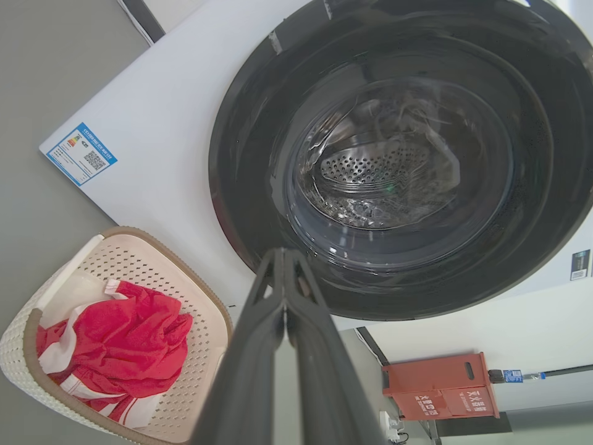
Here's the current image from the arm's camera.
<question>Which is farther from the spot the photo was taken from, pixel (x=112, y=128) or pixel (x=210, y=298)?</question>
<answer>pixel (x=210, y=298)</answer>
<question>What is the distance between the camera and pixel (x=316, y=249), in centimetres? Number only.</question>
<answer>51.0</answer>
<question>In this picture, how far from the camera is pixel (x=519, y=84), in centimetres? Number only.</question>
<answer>31.5</answer>
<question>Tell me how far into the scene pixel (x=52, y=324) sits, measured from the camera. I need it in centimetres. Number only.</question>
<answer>41.0</answer>
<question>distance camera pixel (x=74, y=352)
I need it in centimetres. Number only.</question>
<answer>38.1</answer>
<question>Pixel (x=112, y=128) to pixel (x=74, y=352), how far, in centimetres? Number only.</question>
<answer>30.9</answer>
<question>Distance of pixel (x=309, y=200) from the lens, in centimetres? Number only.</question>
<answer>49.2</answer>
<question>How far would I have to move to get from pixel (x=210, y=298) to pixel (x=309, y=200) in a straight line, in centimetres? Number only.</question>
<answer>25.1</answer>
